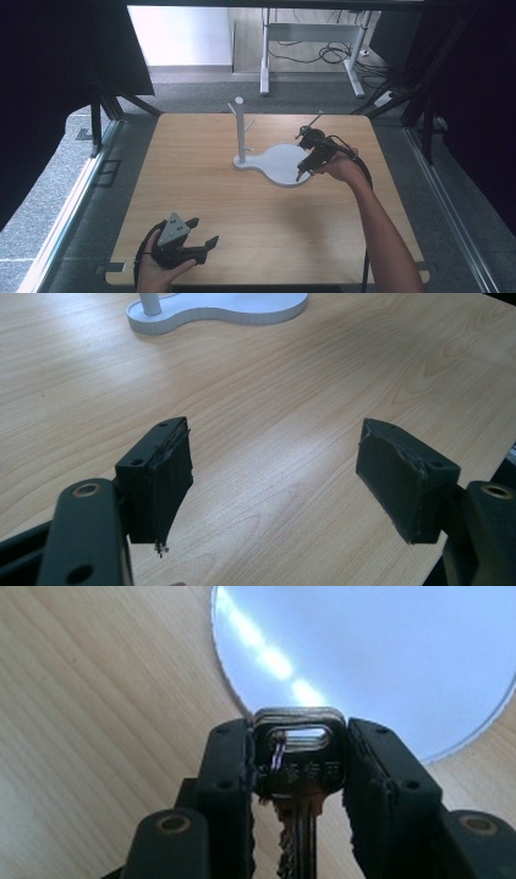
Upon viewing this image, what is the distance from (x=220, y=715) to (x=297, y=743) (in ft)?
0.430

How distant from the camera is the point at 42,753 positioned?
22.7 cm

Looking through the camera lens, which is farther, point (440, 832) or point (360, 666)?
point (360, 666)

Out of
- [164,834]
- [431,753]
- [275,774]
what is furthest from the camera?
[431,753]

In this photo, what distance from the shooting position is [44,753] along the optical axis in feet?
0.745

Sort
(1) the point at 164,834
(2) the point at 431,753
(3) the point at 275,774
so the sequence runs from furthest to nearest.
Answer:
1. (2) the point at 431,753
2. (3) the point at 275,774
3. (1) the point at 164,834

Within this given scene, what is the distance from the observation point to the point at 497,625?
22.5 centimetres

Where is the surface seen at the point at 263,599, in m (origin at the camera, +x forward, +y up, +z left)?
(0.221, 0.069, -0.003)

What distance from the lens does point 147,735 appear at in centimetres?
22.9

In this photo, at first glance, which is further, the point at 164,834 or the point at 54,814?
the point at 54,814

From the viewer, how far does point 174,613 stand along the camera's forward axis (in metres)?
0.234

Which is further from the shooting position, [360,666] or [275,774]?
[360,666]

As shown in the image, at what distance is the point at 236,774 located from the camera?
8.0cm

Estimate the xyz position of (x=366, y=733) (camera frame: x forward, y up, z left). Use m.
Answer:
(0.096, 0.000, -0.024)

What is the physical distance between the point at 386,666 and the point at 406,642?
17 millimetres

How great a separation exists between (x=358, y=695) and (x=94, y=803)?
148 mm

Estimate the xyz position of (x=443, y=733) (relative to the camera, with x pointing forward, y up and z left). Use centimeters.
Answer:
(21.9, 0.0, -9.5)

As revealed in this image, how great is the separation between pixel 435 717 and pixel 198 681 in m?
0.125

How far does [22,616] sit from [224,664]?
115 mm

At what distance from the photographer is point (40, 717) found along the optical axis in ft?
0.750

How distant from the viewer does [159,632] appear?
0.764 ft

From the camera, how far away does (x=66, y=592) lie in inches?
9.20

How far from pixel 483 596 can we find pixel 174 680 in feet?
0.558
